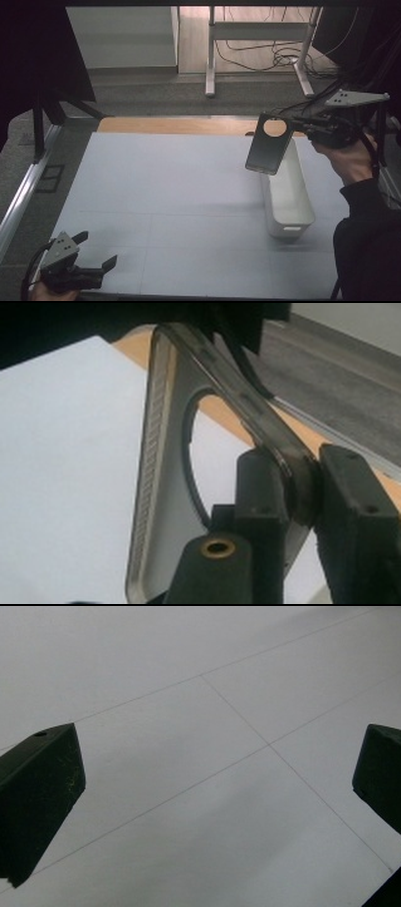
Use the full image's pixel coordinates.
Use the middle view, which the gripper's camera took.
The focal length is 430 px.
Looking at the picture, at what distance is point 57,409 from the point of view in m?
0.578

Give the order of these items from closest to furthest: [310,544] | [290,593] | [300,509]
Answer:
[300,509]
[290,593]
[310,544]

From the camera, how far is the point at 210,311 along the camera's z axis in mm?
1599

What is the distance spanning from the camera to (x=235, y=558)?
0.067 metres

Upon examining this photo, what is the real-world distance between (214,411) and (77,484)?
209mm

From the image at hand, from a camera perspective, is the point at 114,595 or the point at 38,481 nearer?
the point at 114,595

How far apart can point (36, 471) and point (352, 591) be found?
1.548 ft

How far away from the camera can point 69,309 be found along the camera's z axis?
1.140 m

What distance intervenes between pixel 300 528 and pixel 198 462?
0.399m

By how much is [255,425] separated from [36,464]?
444mm

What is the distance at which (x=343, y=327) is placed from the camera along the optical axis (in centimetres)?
181.4

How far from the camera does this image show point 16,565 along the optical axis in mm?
411

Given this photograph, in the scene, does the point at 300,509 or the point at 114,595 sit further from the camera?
the point at 114,595

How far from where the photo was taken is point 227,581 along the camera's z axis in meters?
0.062

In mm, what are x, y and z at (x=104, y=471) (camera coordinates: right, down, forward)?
(-104, 21, 492)

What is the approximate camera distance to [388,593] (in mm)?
71

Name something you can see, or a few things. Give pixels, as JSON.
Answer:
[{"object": "case", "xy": [163, 481]}]

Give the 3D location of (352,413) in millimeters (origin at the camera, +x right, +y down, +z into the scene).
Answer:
(577, -152, 1547)
